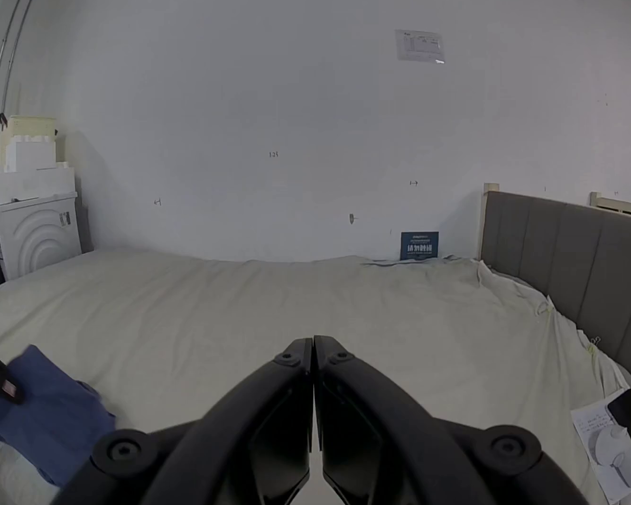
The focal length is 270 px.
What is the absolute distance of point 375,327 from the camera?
2.051 ft

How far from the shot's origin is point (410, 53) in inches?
36.32

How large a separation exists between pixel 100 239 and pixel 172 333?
1279 mm

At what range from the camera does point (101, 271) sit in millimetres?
922

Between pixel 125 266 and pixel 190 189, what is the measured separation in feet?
1.577

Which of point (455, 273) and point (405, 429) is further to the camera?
point (455, 273)

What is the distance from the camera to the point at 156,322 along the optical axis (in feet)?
2.045

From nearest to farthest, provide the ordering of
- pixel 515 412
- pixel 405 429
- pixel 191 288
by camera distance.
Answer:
1. pixel 405 429
2. pixel 515 412
3. pixel 191 288

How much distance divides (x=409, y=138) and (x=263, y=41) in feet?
2.661

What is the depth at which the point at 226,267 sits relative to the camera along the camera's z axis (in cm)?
108.3

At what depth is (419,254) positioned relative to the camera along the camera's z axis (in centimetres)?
117.4

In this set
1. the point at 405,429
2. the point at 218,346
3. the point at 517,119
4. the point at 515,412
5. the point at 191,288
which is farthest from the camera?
the point at 517,119

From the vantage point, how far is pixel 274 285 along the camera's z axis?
2.982 ft

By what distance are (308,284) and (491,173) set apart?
96.3cm

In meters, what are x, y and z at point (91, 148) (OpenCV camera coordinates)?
(-1.386, -0.592, 1.192)

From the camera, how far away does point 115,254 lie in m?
1.171

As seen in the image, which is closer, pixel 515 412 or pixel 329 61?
pixel 515 412

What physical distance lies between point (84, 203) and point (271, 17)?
5.111ft

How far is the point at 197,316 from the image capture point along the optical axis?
0.680 meters

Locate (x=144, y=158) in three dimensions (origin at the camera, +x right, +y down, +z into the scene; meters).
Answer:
(-0.903, -0.469, 1.177)

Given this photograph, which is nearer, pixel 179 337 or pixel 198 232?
pixel 179 337

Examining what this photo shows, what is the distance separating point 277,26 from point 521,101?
1.234 m

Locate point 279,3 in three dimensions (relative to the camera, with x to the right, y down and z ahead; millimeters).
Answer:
(-177, -1165, 893)
